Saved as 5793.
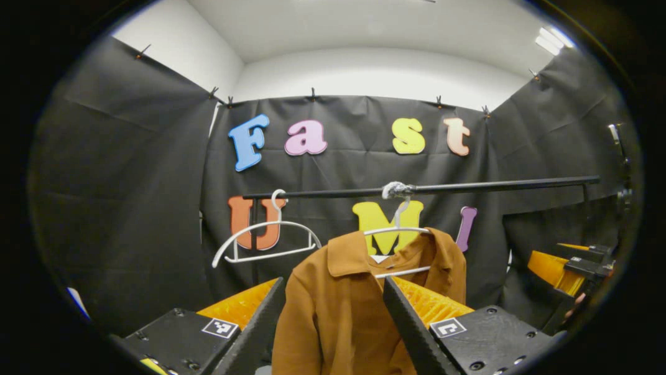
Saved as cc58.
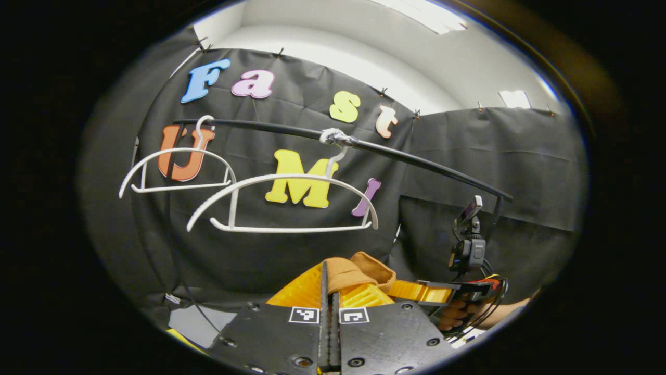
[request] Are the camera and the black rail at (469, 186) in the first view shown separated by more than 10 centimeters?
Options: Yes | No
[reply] Yes
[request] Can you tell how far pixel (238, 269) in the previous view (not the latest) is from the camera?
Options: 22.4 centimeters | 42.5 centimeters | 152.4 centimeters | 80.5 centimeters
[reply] 80.5 centimeters
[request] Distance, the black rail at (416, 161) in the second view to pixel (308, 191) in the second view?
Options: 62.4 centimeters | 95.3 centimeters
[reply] 62.4 centimeters
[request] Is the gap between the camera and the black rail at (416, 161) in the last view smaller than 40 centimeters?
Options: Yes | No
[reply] Yes
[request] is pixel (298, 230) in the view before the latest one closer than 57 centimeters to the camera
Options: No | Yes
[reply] No
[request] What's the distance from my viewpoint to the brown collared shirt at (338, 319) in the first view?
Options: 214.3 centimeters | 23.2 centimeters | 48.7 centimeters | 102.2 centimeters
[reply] 23.2 centimeters
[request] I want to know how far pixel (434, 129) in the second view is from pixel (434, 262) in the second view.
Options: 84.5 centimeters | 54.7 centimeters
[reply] 84.5 centimeters
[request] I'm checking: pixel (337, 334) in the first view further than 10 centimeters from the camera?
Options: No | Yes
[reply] Yes
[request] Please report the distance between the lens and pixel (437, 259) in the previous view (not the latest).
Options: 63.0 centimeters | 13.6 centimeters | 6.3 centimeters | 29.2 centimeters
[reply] 29.2 centimeters
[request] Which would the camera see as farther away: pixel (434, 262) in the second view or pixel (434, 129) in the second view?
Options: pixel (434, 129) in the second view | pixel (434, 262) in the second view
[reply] pixel (434, 129) in the second view
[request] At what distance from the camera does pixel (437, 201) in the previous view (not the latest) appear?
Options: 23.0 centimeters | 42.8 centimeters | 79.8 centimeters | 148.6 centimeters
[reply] 79.8 centimeters
